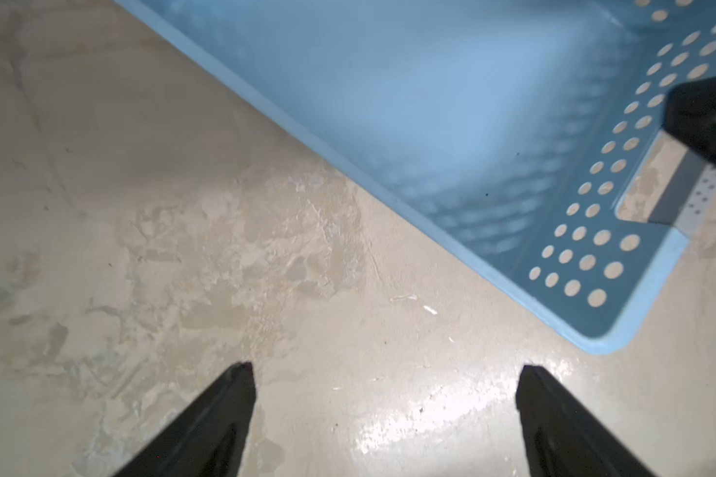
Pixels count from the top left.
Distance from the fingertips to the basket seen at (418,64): 0.175m.
